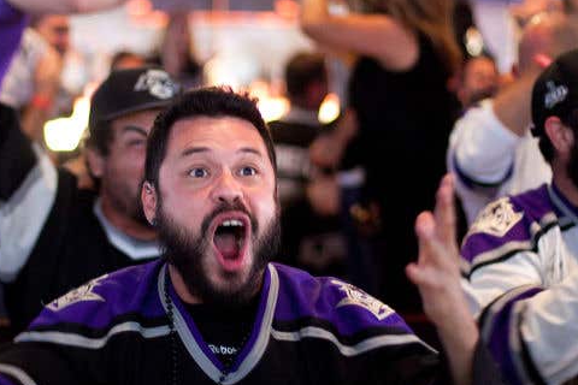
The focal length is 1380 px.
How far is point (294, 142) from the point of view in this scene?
6667 mm

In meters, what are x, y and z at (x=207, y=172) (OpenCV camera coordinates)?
(-0.15, -0.04, 2.52)

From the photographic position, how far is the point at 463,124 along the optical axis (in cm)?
425

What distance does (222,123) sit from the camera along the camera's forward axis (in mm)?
2572

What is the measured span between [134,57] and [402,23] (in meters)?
2.50

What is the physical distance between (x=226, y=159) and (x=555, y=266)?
3.99 feet

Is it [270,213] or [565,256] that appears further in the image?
[565,256]

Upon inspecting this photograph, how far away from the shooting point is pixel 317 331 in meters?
2.50

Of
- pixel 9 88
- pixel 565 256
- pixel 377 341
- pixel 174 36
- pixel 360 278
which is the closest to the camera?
pixel 377 341

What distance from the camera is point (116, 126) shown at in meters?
3.71

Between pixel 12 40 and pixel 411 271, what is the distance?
2.11m

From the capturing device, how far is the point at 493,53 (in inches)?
361

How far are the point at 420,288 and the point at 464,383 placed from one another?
16 centimetres

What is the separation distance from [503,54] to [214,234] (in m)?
7.23

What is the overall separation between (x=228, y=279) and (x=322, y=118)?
4.96m

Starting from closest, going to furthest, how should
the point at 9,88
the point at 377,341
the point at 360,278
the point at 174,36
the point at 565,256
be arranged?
the point at 377,341 < the point at 565,256 < the point at 9,88 < the point at 360,278 < the point at 174,36

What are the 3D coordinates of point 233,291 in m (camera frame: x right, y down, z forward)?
(-0.10, 0.18, 2.47)

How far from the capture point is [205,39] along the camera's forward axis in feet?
30.0

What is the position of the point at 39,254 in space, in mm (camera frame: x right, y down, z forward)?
(-666, 166, 3647)

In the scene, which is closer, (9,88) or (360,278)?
(9,88)

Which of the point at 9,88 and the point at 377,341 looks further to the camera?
the point at 9,88

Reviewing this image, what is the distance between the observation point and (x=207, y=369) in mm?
2465

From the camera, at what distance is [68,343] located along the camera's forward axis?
8.06 feet
